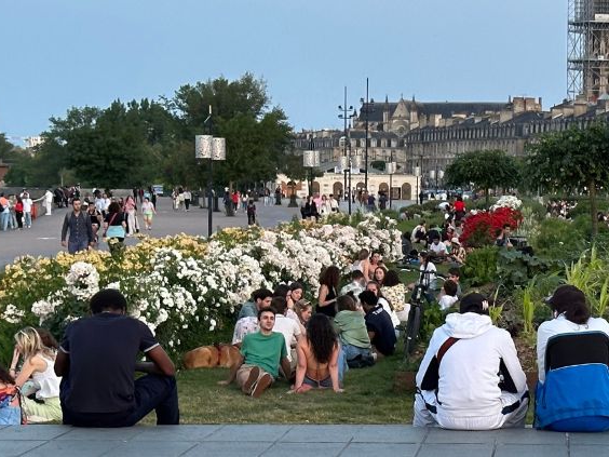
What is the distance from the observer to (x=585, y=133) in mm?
36061

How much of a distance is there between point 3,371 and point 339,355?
3.83 metres

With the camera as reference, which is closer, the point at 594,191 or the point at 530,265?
the point at 530,265

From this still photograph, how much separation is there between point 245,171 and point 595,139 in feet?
105

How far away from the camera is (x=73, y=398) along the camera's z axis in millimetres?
9178

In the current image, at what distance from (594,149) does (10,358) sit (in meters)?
24.3

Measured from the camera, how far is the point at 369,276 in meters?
20.3

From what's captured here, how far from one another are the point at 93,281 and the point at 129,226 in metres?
27.4

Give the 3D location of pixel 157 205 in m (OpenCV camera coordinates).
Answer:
(-8.27, -1.27, 79.68)

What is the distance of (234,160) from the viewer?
65.7 metres

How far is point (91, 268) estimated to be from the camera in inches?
577

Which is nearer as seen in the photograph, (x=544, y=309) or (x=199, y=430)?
(x=199, y=430)

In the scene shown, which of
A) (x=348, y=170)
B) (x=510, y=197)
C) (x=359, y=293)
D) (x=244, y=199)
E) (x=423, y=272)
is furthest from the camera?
(x=244, y=199)

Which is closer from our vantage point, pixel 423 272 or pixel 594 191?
pixel 423 272

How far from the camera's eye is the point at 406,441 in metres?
8.65

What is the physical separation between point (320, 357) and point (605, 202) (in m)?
42.1

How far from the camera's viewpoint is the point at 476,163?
2502 inches

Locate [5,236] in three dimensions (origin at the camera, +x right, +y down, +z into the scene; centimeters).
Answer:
(-864, 22, 4115)

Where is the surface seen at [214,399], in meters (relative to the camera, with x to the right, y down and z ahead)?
(-0.82, 1.56, 12.96)

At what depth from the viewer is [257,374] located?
13.1m

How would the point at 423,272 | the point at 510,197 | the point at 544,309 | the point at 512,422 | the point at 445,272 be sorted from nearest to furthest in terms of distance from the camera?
the point at 512,422, the point at 544,309, the point at 423,272, the point at 445,272, the point at 510,197

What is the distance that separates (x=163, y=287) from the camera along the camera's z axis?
15.2 metres

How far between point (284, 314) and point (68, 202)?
189 feet
